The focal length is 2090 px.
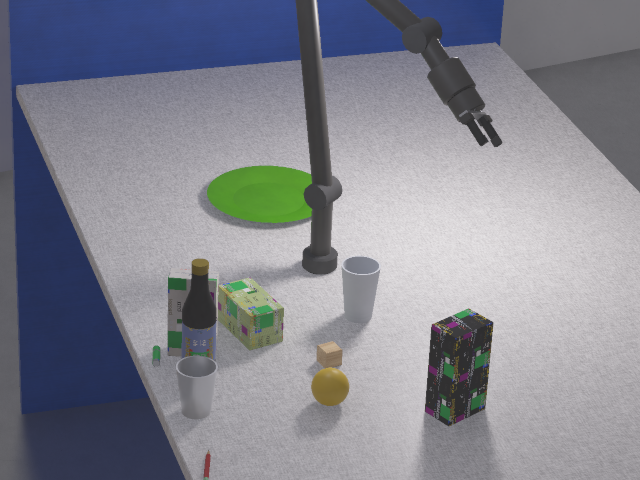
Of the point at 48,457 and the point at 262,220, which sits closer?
the point at 262,220

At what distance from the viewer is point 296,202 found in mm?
4302

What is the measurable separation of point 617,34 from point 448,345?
3963 millimetres

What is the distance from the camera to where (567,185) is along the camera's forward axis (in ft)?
14.540

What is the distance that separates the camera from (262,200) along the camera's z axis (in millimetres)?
4304

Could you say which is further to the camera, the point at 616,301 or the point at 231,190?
the point at 231,190

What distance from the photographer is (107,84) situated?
478.5 cm

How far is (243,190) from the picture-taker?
14.238 feet

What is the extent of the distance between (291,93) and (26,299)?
2.755 feet

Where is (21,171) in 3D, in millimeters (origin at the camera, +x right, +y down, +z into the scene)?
(-696, -160, 4867)

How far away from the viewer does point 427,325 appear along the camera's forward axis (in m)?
3.898

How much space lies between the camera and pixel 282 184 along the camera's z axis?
4.371m

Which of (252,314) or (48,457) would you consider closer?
(252,314)

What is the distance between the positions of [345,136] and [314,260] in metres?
0.627

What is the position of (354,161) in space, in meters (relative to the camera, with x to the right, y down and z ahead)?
(0.074, -0.169, 4.490)

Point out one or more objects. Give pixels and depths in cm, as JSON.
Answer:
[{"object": "ball", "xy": [330, 386], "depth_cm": 360.2}, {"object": "cup", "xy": [359, 287], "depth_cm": 384.8}]

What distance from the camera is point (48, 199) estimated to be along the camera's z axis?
193.82 inches

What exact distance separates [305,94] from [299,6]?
6.83 inches
